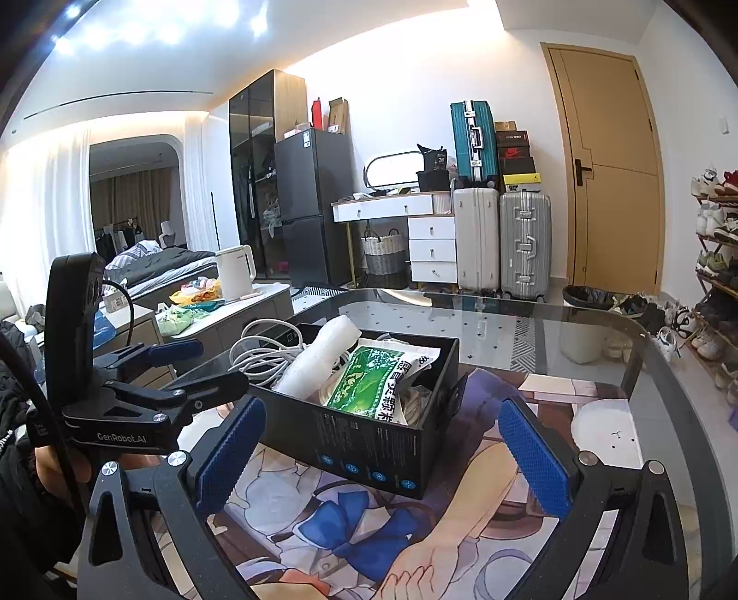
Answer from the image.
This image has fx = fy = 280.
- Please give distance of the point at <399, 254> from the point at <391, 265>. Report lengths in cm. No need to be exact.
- 11 centimetres
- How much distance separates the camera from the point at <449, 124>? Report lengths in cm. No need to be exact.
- 188 centimetres
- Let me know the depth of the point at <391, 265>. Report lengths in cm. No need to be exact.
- 217 centimetres
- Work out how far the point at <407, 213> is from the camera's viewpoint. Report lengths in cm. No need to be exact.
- 191 centimetres
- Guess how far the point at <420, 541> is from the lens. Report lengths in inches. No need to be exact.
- 6 inches
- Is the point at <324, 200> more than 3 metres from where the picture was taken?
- nope
